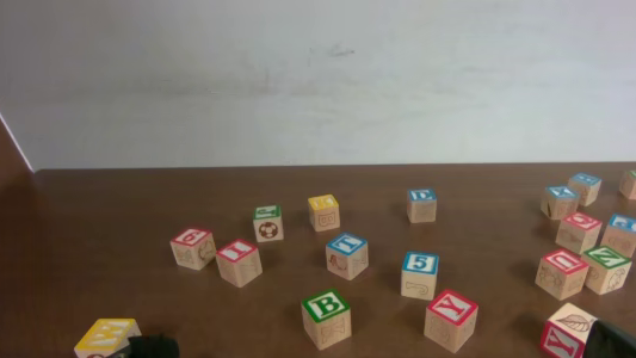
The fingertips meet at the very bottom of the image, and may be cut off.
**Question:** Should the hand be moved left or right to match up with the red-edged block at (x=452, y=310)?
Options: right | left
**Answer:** right

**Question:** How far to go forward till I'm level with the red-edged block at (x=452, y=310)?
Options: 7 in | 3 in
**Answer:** 7 in

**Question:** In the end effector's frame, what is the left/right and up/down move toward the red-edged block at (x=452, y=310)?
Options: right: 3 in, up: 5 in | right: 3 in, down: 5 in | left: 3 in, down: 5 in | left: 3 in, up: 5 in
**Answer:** right: 3 in, down: 5 in

